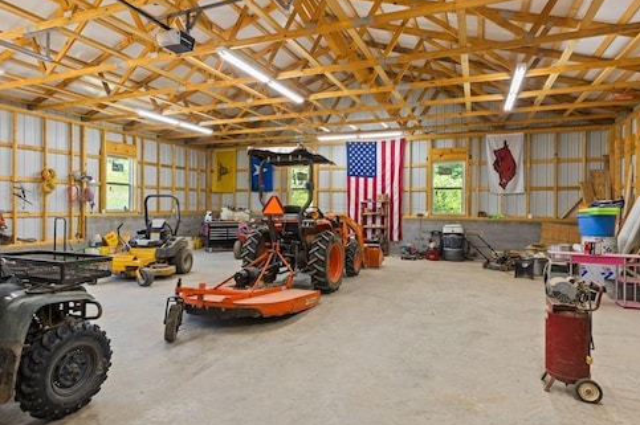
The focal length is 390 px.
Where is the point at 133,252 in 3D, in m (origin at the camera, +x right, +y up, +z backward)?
(-3.73, -0.78, -7.77)

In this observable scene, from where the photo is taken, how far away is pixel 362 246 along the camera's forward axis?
9066mm

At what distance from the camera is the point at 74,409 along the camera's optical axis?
270 centimetres

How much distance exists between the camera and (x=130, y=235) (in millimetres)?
11868

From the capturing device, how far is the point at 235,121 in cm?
1070

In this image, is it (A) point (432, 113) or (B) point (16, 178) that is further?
(A) point (432, 113)

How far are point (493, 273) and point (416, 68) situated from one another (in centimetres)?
566

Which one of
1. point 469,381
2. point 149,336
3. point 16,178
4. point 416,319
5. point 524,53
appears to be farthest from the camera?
point 16,178

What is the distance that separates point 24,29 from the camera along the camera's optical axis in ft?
17.7

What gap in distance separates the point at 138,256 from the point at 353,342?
5216mm

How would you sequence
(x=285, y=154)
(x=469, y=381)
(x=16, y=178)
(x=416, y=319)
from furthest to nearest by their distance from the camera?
(x=16, y=178)
(x=285, y=154)
(x=416, y=319)
(x=469, y=381)

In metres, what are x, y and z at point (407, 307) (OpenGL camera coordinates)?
(1.28, -1.39, -5.76)

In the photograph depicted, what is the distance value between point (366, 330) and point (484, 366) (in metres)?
1.41

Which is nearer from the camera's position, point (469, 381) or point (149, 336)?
point (469, 381)

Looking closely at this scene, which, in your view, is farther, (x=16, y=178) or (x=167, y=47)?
(x=16, y=178)

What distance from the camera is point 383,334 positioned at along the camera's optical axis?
451cm

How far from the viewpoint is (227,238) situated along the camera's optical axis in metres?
13.0

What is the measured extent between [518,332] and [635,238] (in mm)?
4138

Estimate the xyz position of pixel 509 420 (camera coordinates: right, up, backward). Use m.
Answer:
(1.28, -1.40, -2.68)

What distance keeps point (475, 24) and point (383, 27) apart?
1.79 meters

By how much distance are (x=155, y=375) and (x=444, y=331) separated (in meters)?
3.13

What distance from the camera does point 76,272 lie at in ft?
10.0

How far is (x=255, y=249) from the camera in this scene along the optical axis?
20.4 ft
